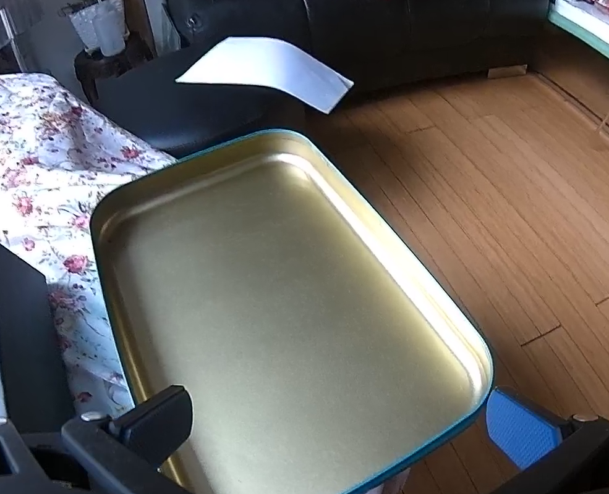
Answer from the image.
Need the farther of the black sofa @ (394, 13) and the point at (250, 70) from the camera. the black sofa @ (394, 13)
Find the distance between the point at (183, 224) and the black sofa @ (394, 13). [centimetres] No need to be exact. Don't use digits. seventy-eight centimetres
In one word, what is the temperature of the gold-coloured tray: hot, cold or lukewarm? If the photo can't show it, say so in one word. Unknown
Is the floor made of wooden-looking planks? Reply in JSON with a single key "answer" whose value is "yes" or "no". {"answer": "yes"}
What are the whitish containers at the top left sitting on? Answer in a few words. a small dark stool or stand
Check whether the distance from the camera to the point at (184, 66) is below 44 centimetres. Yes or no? no
